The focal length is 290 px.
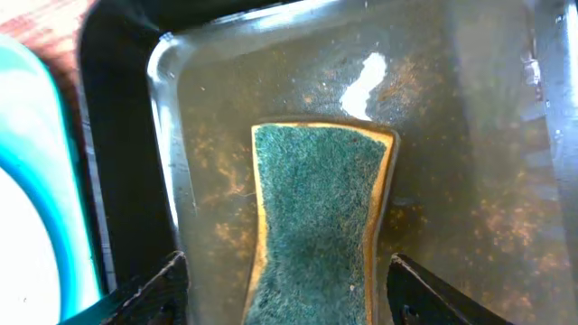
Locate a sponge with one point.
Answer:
(321, 203)

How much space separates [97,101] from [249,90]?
0.061 metres

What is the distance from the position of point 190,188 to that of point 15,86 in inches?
4.75

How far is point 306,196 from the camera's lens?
0.109 m

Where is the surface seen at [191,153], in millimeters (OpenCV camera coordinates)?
(-46, -4, 140)

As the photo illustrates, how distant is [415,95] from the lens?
0.121 metres

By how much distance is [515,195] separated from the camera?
115mm

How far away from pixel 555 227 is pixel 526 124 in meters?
0.041

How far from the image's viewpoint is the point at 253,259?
0.449 feet

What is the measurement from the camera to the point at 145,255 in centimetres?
12.4

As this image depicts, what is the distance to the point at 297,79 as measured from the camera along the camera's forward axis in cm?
13.0

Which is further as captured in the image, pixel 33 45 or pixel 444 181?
pixel 33 45

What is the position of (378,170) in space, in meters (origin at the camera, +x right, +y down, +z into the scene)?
(0.033, 0.003, 0.105)

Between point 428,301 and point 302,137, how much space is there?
0.064 m

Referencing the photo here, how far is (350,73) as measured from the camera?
4.94 inches

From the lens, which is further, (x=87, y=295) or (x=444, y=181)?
(x=87, y=295)

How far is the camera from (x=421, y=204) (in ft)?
0.400

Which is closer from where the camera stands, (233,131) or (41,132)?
(233,131)
